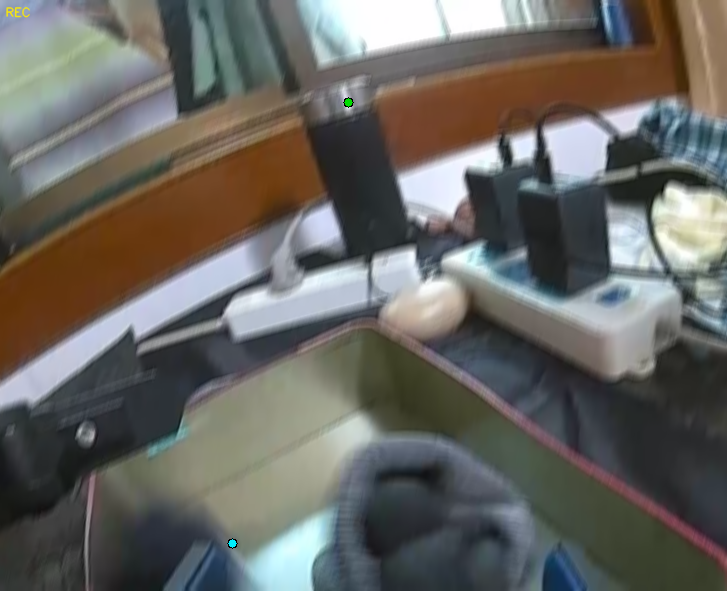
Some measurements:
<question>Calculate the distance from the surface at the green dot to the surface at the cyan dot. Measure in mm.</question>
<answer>374 mm.</answer>
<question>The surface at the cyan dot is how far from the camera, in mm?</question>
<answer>243 mm.</answer>
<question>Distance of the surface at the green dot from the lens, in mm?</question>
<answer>455 mm.</answer>
